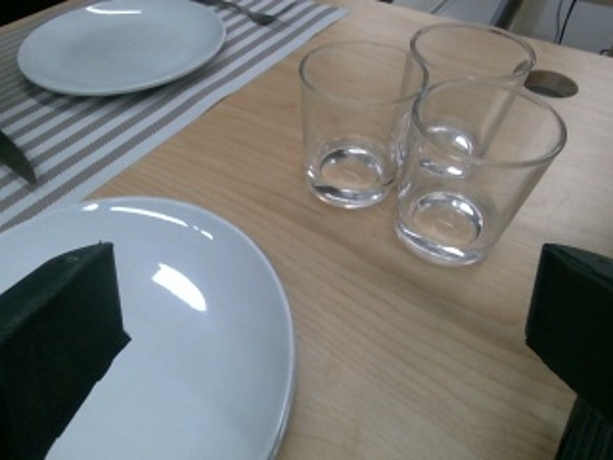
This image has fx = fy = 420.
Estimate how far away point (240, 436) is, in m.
0.181
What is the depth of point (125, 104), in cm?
37.0
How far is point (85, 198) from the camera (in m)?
0.294
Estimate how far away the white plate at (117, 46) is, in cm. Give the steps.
Actual size ~ 19.7 cm
Edges: (17, 61), (224, 31)
Size in the image = sqrt((224 - 17)**2 + (61 - 31)**2) = 209 px
Depth = focal length * actual size / size in the image = 420 * 19.7 / 209 = 39.6 cm
